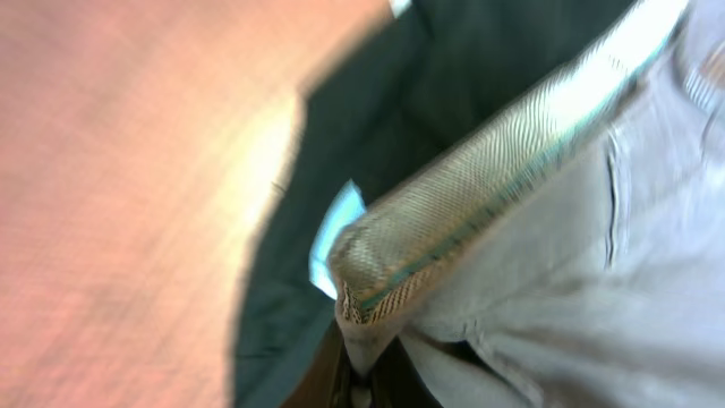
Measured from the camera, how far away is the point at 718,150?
20.7cm

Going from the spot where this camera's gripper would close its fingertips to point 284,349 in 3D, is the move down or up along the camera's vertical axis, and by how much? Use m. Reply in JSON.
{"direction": "down", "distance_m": 0.054}

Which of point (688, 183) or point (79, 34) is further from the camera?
point (79, 34)

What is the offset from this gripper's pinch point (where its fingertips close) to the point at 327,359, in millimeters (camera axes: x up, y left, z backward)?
(5, 6, 26)

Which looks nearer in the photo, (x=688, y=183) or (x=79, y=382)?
(x=688, y=183)

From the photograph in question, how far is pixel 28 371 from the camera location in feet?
0.803

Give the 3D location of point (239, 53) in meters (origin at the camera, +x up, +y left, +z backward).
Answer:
(0.095, 0.076, -0.233)

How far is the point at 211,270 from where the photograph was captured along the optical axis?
234 millimetres

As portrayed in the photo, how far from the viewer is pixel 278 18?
23.1cm

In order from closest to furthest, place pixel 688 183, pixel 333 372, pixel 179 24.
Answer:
pixel 333 372 → pixel 688 183 → pixel 179 24

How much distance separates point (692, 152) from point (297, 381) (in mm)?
267

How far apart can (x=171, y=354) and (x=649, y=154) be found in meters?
0.317

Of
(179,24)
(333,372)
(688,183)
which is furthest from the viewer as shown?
(179,24)

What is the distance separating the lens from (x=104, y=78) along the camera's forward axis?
0.240 metres

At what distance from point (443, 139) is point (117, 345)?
0.813 ft

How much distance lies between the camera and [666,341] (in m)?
0.209

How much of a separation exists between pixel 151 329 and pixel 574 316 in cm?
26.3

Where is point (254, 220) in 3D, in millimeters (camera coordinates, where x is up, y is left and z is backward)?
(-11, 66, -231)

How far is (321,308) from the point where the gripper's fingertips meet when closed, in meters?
0.133

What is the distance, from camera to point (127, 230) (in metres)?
0.239

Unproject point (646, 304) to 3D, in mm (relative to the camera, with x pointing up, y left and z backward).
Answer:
(-59, -166, -210)

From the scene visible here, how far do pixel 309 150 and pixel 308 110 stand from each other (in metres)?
0.025

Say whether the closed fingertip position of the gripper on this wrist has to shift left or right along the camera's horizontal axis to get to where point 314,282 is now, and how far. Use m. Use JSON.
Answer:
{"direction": "left", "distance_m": 0.027}

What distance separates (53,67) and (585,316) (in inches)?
14.64

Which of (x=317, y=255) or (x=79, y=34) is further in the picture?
(x=79, y=34)

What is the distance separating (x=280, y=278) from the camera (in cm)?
22.5

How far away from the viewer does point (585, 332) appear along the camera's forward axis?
0.696 ft
